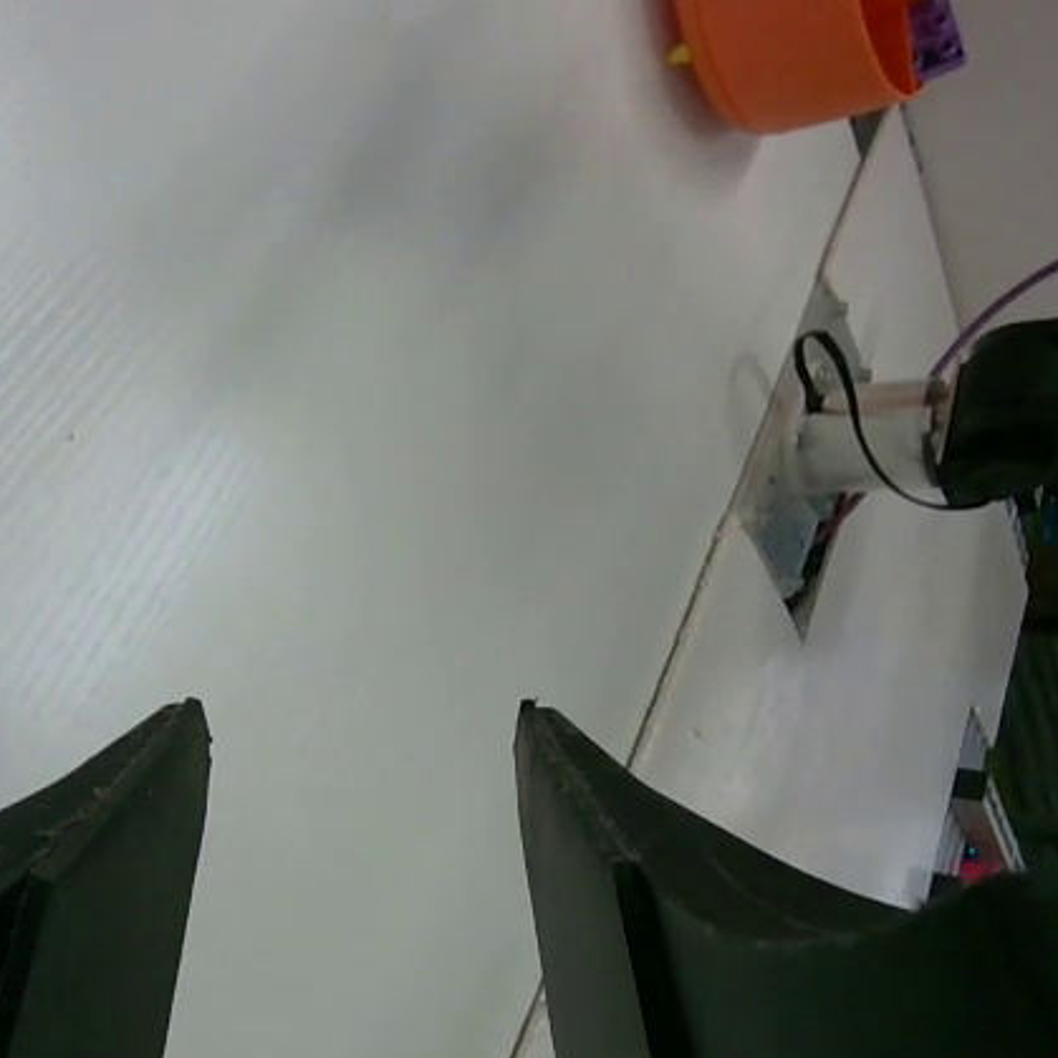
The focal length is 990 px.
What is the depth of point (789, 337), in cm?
61.9
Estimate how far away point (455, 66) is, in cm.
38.3
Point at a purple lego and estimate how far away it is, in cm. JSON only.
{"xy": [940, 51], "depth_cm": 49.0}
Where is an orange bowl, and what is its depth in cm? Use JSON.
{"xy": [784, 64], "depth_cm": 46.8}
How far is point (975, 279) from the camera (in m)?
0.814
